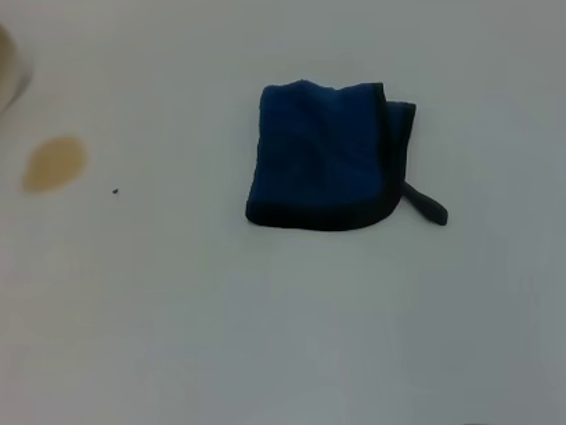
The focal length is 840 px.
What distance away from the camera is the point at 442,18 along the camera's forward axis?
2.226ft

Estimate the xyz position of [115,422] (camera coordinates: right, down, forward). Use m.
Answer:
(-0.099, 0.126, 0.503)

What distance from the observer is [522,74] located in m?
0.636

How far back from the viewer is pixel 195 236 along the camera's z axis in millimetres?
577

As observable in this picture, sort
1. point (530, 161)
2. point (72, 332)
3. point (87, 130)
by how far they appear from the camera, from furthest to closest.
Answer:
point (87, 130) → point (530, 161) → point (72, 332)

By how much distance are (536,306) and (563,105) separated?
0.172m

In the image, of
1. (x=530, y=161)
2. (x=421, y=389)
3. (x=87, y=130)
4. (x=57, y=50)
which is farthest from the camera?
(x=57, y=50)

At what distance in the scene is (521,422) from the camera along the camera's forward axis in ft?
1.566

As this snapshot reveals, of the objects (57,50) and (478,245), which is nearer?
(478,245)

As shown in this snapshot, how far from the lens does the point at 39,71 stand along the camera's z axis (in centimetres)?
68.3

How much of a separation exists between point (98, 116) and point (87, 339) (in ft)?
0.622

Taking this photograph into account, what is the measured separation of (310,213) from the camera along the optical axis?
0.570 metres

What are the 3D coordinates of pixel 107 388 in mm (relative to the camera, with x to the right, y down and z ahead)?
(-107, 108, 517)

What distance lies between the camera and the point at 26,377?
0.526 metres

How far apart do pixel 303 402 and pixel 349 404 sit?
0.027 m

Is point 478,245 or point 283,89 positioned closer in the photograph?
point 478,245

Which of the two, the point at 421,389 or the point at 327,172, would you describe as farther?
the point at 327,172

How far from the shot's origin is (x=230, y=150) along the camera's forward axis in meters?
0.619

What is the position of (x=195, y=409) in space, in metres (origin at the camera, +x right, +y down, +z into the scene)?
(-0.052, 0.118, 0.503)

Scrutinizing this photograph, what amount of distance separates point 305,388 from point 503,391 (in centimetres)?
11.8

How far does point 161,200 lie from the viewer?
0.598 m

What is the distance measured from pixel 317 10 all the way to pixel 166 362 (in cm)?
32.6

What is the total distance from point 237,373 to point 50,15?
37.0cm
